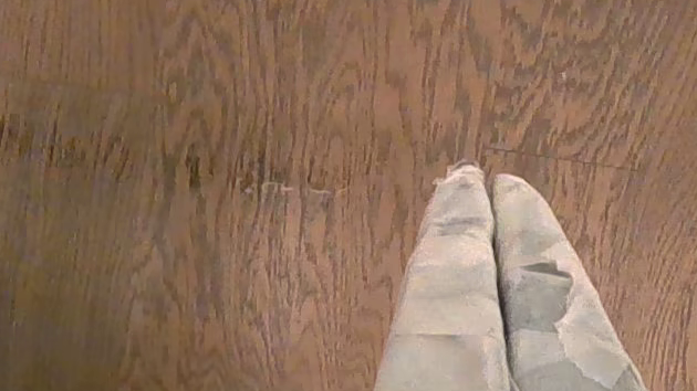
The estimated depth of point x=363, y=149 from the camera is 56.8 centimetres.
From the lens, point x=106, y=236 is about 58.2 centimetres away.
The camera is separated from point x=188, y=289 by 57.7 centimetres.
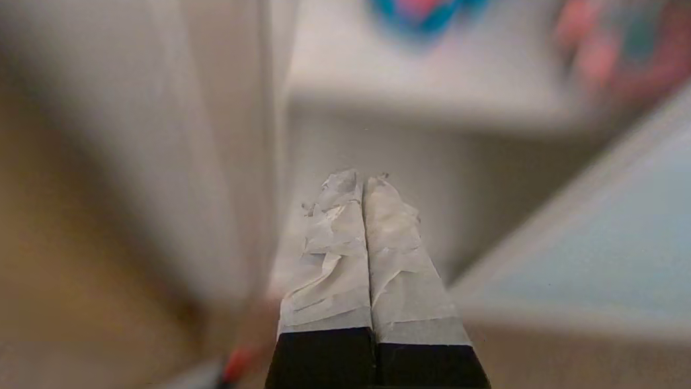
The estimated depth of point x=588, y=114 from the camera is 52.0 centimetres.
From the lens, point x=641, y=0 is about 52.3 centimetres away.
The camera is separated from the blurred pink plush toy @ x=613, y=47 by 49.1 centimetres.
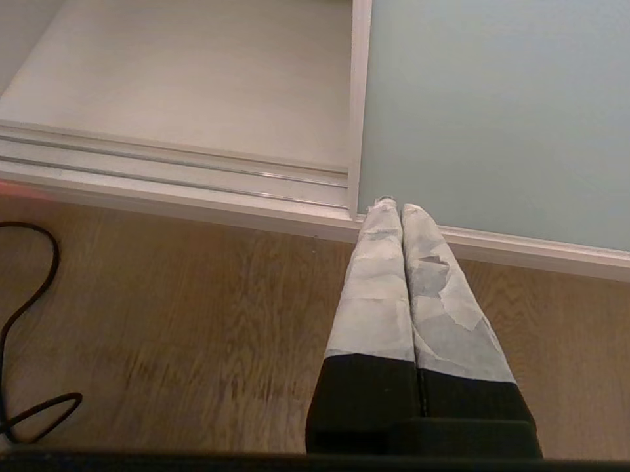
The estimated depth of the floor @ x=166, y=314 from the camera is 72.4 centimetres.
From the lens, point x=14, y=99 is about 82.9 centimetres away.
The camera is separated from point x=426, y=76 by 41.5 centimetres.
